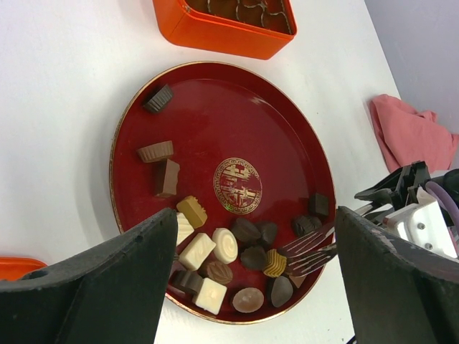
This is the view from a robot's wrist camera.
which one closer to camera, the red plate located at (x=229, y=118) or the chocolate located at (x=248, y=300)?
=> the chocolate
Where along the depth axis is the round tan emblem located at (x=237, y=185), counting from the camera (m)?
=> 0.373 m
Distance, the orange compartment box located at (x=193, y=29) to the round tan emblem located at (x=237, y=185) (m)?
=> 0.190 m
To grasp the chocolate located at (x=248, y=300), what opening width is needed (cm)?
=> 2.5 cm
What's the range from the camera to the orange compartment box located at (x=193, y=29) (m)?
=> 0.358 m
